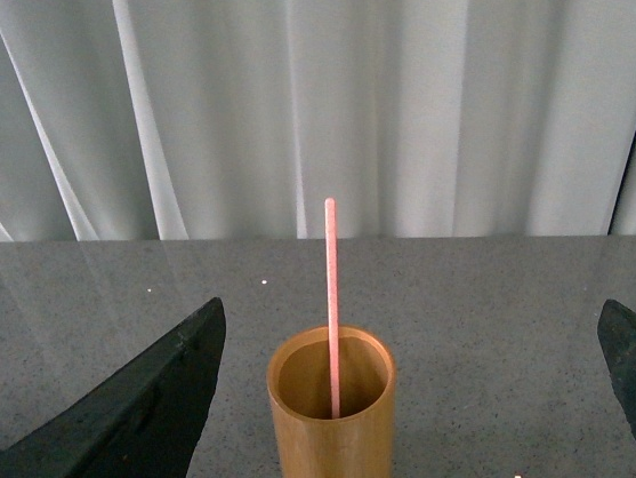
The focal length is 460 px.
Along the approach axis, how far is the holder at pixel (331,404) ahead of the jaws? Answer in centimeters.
14.3 cm in the pointing direction.
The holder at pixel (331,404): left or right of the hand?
I'd say left.
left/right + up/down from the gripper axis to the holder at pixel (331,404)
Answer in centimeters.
Move 3.4 cm to the left and 22.4 cm down.
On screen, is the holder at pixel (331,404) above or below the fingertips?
In the 2D image, the holder at pixel (331,404) is below the fingertips.
